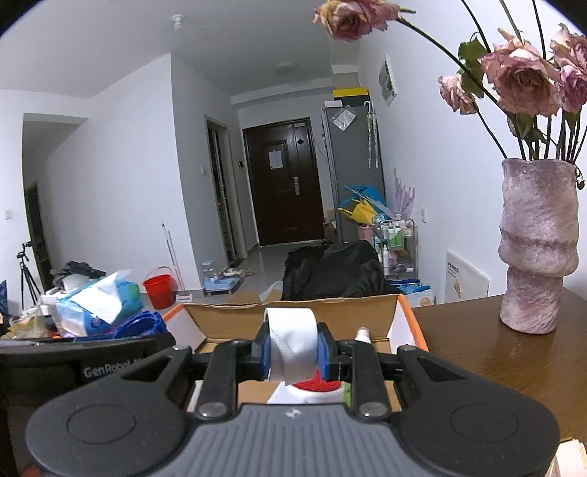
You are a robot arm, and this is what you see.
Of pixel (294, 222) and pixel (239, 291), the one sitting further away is pixel (294, 222).
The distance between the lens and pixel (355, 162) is 8.9 ft.
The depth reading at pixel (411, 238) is 5.8 ft.
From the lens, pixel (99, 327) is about 1.1 ft away.
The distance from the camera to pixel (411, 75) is 4.0 ft.
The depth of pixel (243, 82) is 11.6 ft.
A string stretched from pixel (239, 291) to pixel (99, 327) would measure 8.4 ft.
